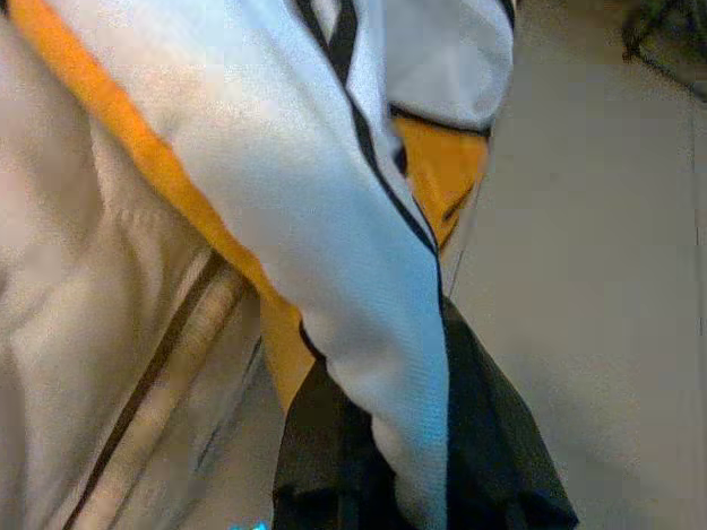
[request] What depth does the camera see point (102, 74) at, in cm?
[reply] Approx. 6.5 centimetres
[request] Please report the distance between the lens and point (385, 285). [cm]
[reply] Approx. 6.1 centimetres
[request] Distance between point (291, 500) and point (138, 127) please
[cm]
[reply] Approx. 5.6 centimetres
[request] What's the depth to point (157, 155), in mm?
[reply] Approx. 67 millimetres
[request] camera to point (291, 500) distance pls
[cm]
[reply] Approx. 5.9 centimetres
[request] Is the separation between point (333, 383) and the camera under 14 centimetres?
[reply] Yep
